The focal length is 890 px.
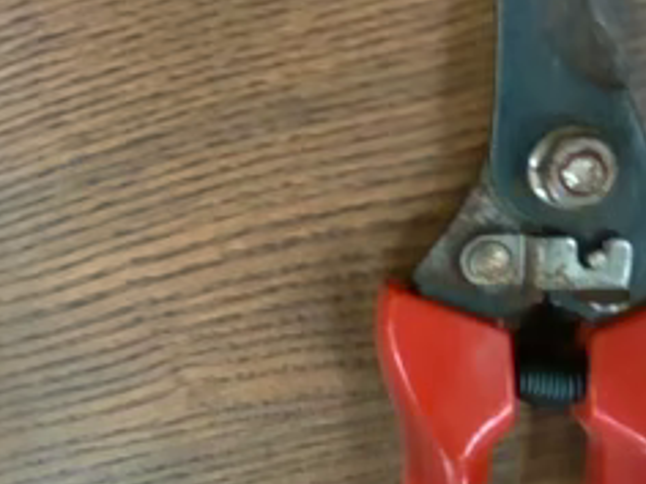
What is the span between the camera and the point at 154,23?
5.52 inches

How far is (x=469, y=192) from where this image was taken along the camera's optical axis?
145mm

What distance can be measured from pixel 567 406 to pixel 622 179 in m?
0.036

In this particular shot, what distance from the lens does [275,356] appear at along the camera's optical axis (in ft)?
0.509

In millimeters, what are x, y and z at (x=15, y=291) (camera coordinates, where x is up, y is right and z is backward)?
(-9, -54, -150)

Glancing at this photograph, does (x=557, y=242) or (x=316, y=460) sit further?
(x=316, y=460)

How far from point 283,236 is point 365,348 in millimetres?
25

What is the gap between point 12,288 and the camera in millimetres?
150

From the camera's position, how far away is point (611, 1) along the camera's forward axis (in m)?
0.143

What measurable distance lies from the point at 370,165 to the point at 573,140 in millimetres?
31

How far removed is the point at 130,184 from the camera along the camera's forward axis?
0.146 metres

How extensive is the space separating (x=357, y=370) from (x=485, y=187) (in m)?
0.039

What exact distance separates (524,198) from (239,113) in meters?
0.046

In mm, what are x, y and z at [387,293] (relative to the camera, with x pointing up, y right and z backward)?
(-8, 10, -144)

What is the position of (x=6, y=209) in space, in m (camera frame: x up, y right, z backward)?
(0.006, -0.054, -0.147)

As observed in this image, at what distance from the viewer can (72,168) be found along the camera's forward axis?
145mm

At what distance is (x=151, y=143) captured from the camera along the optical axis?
14.5cm

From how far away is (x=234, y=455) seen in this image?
16.0cm

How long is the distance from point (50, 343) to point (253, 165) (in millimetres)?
48
